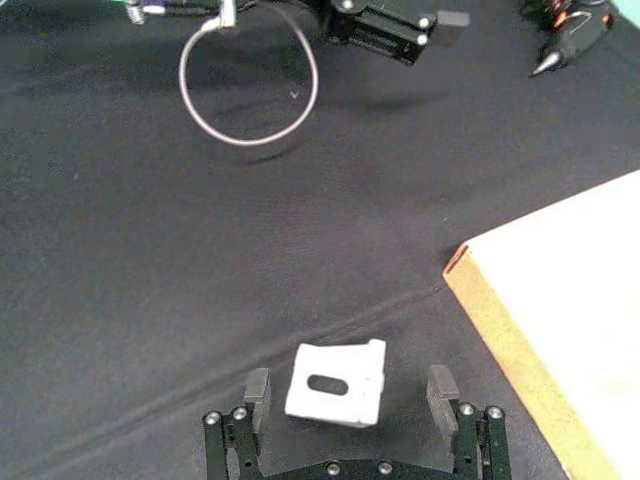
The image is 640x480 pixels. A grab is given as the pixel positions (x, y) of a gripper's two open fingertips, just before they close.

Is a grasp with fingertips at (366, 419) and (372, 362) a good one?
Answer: No

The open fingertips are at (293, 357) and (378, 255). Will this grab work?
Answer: No

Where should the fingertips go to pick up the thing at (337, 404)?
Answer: [[320, 453], [347, 323]]

